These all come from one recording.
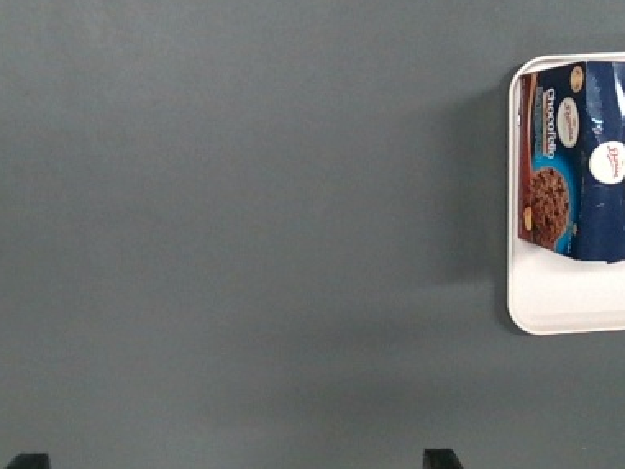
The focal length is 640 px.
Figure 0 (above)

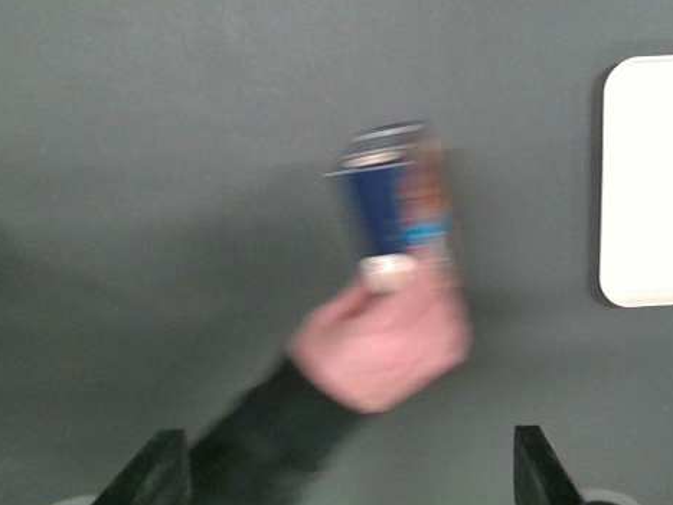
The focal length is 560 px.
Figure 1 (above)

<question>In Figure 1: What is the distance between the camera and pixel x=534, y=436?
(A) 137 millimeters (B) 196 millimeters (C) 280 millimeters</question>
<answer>A</answer>
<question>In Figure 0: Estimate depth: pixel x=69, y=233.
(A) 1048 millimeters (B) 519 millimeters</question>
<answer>B</answer>
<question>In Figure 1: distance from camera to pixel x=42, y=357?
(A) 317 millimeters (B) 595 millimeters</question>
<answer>B</answer>
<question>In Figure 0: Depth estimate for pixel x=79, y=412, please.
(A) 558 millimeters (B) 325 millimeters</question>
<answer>A</answer>
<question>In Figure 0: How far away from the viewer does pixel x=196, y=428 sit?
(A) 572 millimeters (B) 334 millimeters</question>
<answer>A</answer>
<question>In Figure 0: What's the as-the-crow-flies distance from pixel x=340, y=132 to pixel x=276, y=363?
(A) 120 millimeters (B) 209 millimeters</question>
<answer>B</answer>
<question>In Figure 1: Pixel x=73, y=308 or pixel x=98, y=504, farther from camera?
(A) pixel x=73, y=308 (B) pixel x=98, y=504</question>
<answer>A</answer>
